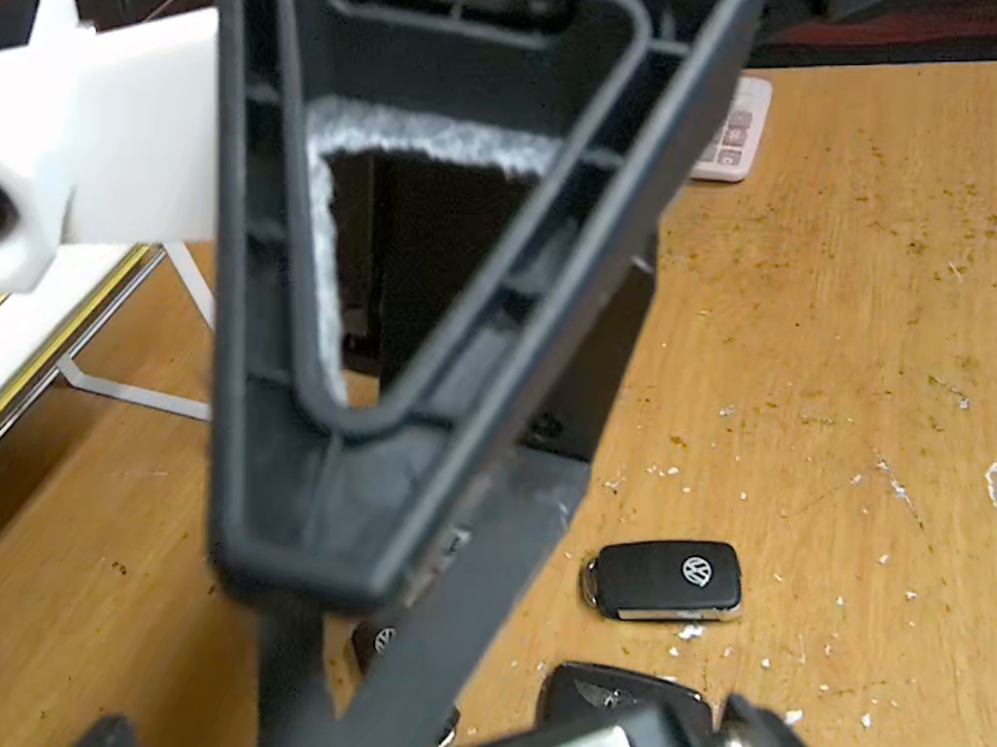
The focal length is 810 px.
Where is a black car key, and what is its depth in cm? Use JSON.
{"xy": [670, 575], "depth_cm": 36.7}
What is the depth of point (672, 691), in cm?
33.5
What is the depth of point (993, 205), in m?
0.490
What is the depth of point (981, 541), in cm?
35.6
